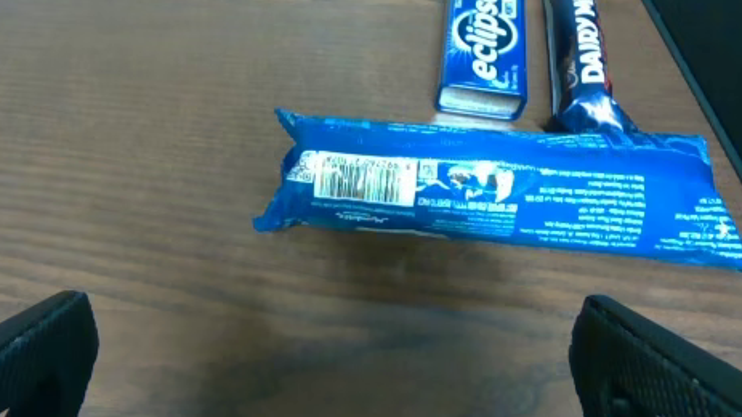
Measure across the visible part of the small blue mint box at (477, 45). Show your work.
True size ≈ 3.6 cm
Opposite edges: (446, 42), (524, 51)
Size in pixels = sqrt((524 - 446)^2 + (51 - 42)^2) = 79 px
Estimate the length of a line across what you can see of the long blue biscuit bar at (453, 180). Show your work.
True size ≈ 15.9 cm
Opposite edges: (282, 166), (723, 204)
Size in pixels = sqrt((723 - 282)^2 + (204 - 166)^2) = 443 px
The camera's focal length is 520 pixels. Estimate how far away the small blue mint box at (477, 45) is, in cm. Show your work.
Depth = focal length * true size / size in pixels = 520 * 3.6 / 79 = 23.7 cm
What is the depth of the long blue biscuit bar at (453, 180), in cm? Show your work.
Depth = focal length * true size / size in pixels = 520 * 15.9 / 443 = 18.7 cm
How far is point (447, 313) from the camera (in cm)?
19.7
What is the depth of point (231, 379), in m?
0.186
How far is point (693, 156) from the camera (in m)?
0.192
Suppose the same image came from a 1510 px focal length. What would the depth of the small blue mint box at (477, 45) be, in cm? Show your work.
Depth = focal length * true size / size in pixels = 1510 * 3.6 / 79 = 68.8 cm
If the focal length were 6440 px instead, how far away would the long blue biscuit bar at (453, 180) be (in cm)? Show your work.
Depth = focal length * true size / size in pixels = 6440 * 15.9 / 443 = 231.1 cm
